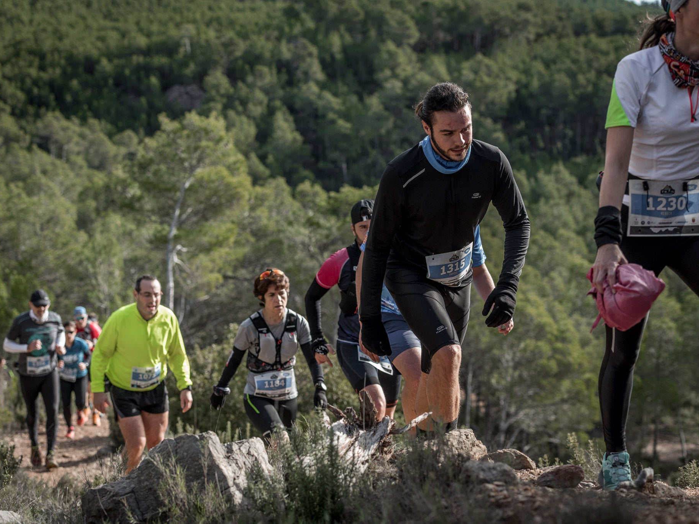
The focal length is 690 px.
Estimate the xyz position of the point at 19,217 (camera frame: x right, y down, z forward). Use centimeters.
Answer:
(-1723, -230, 3559)

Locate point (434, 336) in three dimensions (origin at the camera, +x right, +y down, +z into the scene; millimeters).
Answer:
(403, 350, 3266)

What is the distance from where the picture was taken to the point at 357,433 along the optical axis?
358 cm

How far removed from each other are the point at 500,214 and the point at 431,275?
1.79 feet

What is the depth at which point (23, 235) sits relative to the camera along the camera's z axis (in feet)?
115

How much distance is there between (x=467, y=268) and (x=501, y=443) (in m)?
8.38

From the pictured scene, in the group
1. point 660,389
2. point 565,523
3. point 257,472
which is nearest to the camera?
point 565,523

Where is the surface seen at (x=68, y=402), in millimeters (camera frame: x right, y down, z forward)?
(-4203, 2105, 10213)

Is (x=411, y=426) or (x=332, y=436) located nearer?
(x=332, y=436)

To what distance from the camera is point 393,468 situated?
320 cm

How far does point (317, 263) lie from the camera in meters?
33.8

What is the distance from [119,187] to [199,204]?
352 centimetres

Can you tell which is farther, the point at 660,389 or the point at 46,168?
the point at 46,168

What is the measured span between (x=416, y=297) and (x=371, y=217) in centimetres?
47

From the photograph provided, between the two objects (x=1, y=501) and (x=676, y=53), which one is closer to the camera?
(x=676, y=53)

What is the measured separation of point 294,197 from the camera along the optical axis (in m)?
59.4

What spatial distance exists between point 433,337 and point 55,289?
108ft

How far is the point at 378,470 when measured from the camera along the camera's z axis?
127 inches

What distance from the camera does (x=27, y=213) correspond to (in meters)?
36.0

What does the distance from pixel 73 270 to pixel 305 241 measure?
1116cm

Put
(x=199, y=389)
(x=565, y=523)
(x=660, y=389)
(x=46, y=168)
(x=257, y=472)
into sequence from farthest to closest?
1. (x=46, y=168)
2. (x=660, y=389)
3. (x=199, y=389)
4. (x=257, y=472)
5. (x=565, y=523)

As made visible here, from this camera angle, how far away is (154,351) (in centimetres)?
576

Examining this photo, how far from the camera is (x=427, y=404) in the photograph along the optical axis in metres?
3.76
